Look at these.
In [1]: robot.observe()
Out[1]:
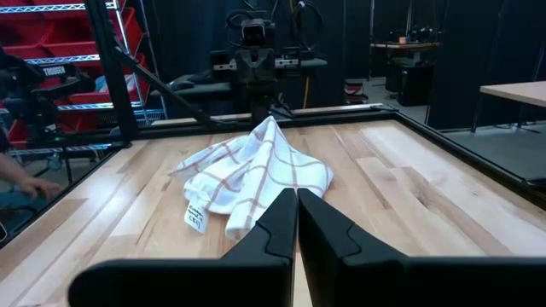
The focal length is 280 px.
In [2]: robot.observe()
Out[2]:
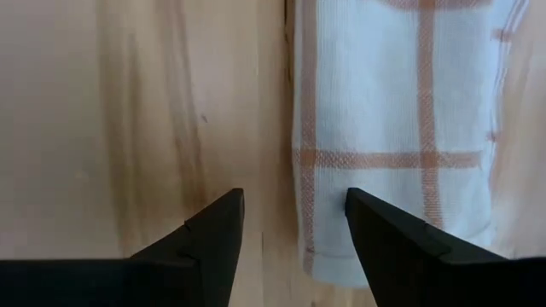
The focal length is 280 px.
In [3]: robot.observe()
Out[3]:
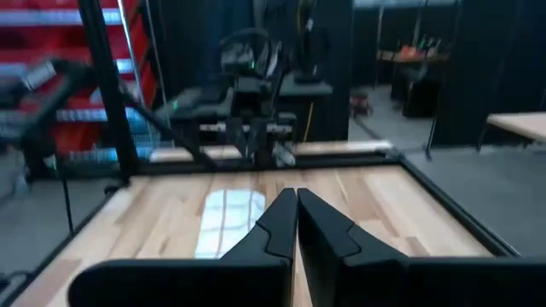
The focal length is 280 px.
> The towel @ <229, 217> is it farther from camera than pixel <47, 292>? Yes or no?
Yes.
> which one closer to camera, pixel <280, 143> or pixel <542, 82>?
pixel <280, 143>
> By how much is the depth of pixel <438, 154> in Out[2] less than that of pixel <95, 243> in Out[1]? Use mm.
242
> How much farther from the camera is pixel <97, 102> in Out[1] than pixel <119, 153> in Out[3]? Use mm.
1451
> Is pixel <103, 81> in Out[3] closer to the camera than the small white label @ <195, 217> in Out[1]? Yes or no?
No.
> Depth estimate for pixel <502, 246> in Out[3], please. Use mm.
455
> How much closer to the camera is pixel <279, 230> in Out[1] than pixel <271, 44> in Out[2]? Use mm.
39
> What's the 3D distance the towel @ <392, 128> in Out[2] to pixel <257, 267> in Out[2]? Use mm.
86
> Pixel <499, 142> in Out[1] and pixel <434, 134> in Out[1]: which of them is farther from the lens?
pixel <499, 142> in Out[1]
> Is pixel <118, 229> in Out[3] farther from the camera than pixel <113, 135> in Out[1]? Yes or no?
No.
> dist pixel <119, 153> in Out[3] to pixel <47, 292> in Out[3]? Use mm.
370
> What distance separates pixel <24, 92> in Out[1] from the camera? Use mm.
707
